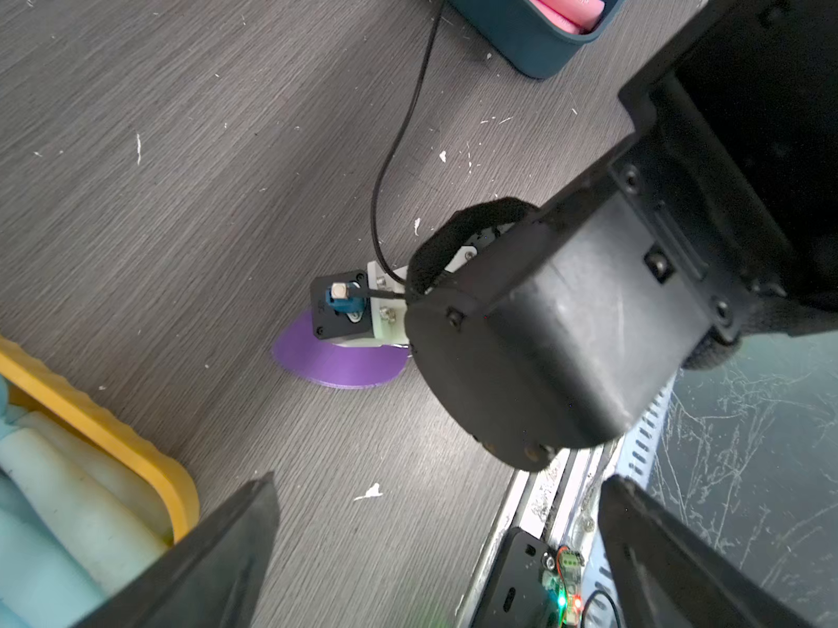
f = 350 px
The arm's lateral step to align the jaws with the dark teal storage box seen at (536, 46) is 10.4cm to the right.
The approach depth from the fingertips to the dark teal storage box seen at (536, 46) is about 35.7cm.
In the camera picture, the jaws need to travel toward the dark teal storage box seen at (536, 46) by going up.
